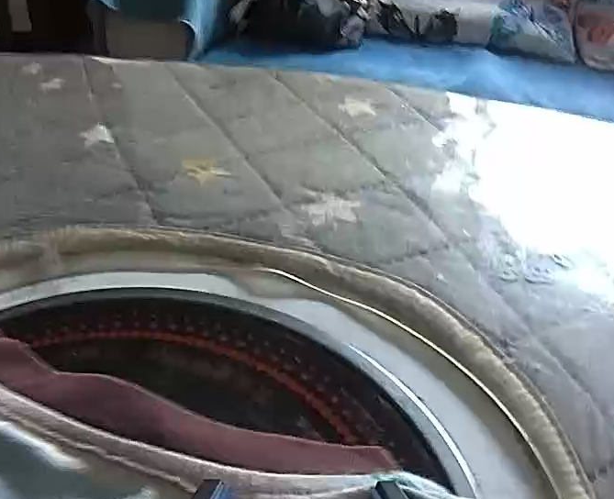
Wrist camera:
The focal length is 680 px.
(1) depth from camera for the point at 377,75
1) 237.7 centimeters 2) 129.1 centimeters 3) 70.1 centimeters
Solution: 2
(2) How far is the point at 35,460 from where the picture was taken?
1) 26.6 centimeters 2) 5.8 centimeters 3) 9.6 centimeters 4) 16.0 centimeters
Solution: 4
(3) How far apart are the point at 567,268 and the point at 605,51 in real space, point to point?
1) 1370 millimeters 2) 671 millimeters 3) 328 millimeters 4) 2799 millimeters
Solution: 1
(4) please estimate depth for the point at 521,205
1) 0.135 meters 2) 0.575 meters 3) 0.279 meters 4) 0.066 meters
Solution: 3
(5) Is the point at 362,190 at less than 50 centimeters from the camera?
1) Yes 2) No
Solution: 1
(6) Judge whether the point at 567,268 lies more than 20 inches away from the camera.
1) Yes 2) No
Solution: 2
